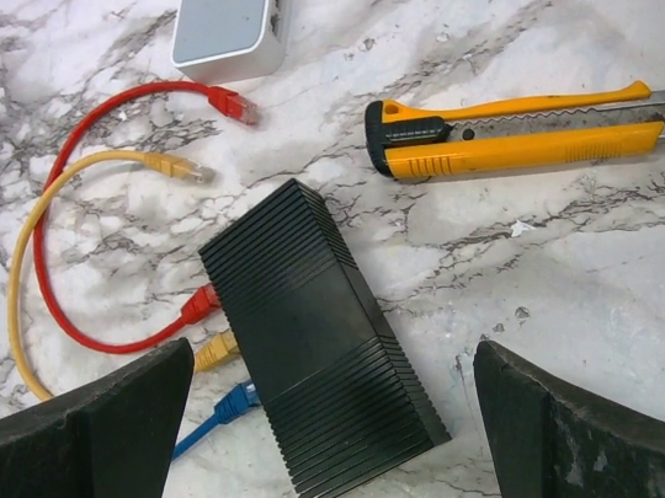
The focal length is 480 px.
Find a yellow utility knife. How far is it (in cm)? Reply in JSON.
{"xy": [547, 128], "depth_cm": 20.1}
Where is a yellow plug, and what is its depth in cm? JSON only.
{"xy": [224, 348], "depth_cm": 24.7}
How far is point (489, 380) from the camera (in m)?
0.134
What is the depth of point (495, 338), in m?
0.209
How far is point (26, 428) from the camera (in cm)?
8.3
